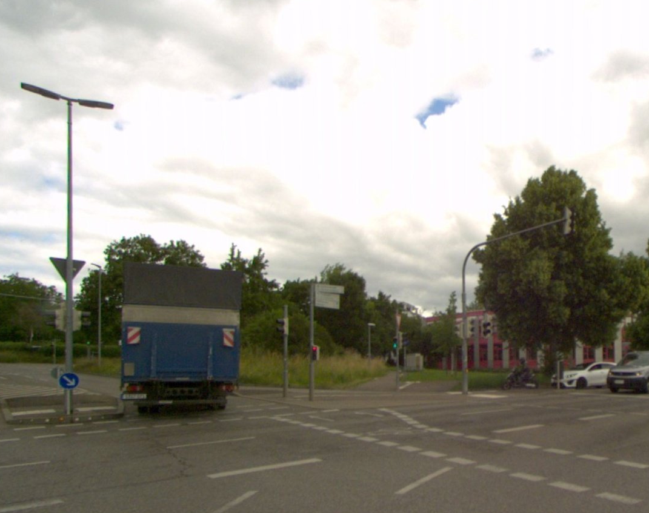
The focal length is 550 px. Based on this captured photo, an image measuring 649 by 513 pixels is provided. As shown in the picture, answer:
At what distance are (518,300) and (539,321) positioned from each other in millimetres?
1797

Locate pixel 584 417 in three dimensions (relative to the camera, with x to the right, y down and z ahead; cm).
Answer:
(678, 410, 1305)

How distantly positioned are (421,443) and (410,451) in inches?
28.9

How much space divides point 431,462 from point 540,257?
74.1ft

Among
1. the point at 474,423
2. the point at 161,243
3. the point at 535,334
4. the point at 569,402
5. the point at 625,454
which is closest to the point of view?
the point at 625,454

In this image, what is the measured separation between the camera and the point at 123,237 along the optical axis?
53277mm

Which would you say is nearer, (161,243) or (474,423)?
(474,423)

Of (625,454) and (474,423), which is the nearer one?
(625,454)

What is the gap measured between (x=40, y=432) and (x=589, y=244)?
24328 millimetres

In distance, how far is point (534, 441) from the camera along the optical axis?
31.3 ft

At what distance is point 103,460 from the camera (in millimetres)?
10077

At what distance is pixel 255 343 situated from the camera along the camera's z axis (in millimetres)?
39846

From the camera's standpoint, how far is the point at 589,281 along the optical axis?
92.3ft

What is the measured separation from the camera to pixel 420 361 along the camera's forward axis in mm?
49271

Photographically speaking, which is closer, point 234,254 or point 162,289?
point 162,289

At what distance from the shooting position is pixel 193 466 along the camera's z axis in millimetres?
8984

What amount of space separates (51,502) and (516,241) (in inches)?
999

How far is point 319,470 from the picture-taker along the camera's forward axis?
7992mm

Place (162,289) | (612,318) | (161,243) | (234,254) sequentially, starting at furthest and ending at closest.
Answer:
(161,243), (234,254), (612,318), (162,289)

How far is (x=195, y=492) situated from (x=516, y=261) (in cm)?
2443

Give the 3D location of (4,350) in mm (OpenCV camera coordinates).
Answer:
(-42772, 14285, 93573)

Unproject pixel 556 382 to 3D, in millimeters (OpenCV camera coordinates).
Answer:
(11391, 6012, 25205)

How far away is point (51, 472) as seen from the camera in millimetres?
9240
